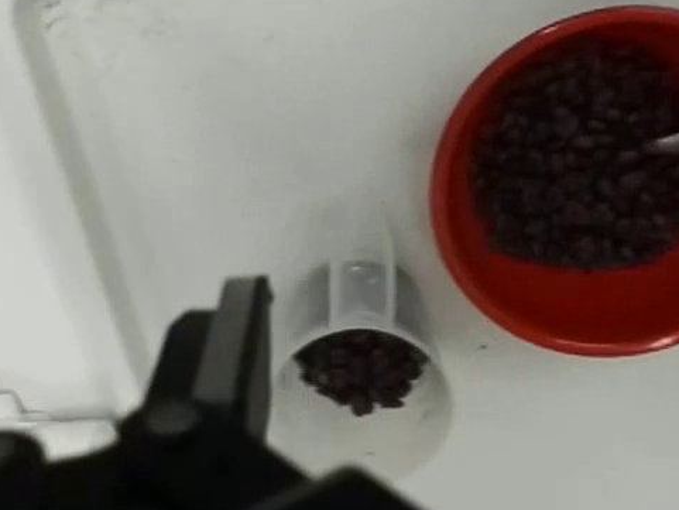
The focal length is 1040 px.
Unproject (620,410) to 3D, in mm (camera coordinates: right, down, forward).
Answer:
(149, 82, 555)

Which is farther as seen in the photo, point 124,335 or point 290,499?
point 124,335

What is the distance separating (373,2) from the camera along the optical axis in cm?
46.8

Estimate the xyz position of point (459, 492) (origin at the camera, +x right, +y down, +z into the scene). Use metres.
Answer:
(0.067, 0.131, 0.583)

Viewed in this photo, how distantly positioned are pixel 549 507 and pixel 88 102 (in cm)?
33.2

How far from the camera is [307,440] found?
526mm

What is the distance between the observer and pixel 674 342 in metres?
0.471

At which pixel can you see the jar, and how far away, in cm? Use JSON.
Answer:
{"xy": [360, 294], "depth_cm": 47.2}

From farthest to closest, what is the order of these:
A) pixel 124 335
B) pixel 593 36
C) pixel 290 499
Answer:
1. pixel 124 335
2. pixel 593 36
3. pixel 290 499

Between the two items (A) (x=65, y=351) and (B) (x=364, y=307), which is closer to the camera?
(B) (x=364, y=307)

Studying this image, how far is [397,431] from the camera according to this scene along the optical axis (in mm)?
498

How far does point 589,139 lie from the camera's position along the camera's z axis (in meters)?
0.466

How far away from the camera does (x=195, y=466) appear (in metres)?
0.111

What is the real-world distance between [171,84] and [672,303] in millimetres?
257

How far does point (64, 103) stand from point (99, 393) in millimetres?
165

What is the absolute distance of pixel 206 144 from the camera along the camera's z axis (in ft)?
1.645

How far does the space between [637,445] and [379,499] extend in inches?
19.61

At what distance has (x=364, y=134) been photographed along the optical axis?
495 millimetres

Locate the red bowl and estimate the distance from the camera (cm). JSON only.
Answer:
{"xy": [578, 310], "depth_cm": 49.3}
